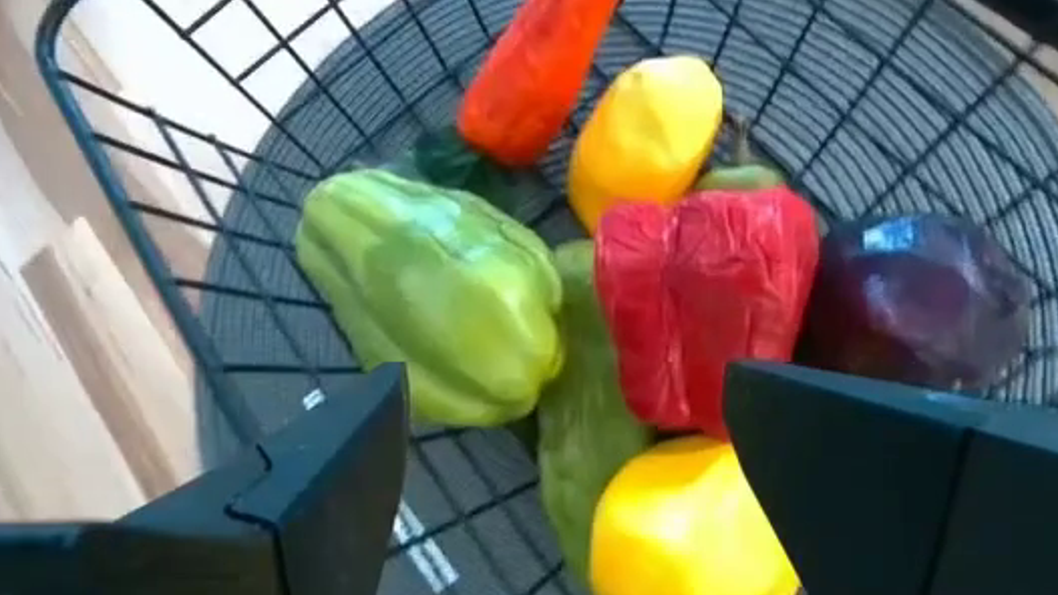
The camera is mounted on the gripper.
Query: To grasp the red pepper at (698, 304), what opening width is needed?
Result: About 5 centimeters.
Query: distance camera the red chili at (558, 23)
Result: The depth is 24 centimeters.
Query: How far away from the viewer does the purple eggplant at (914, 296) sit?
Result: The purple eggplant at (914, 296) sits about 19 centimeters away.
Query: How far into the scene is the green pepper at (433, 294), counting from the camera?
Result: Its depth is about 19 centimeters.
